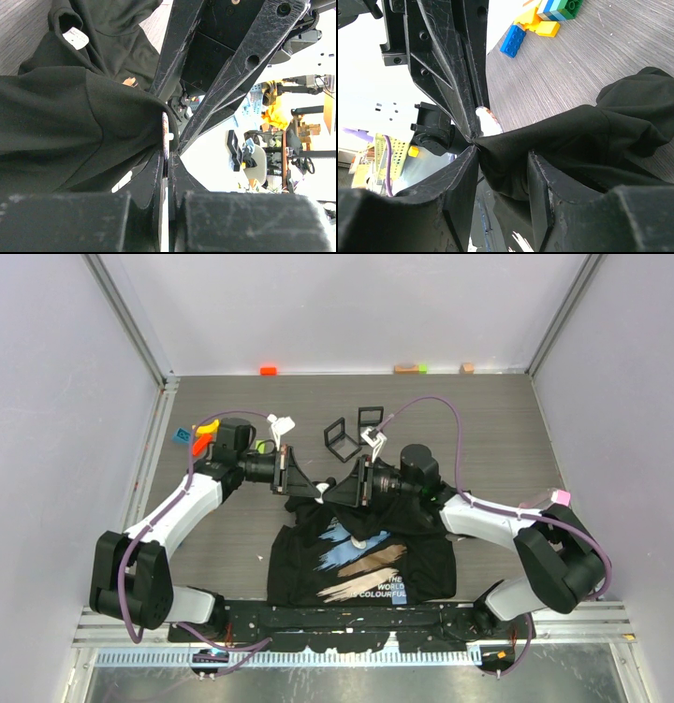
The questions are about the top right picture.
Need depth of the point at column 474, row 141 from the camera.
Roughly 14.3 cm

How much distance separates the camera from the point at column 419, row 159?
Roughly 78.3 cm

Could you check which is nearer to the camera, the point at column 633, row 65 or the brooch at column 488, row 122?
The brooch at column 488, row 122

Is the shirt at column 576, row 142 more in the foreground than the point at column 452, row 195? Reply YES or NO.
NO

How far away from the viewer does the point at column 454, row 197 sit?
Roughly 8.1 cm

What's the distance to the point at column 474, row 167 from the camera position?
Roughly 12.7 cm

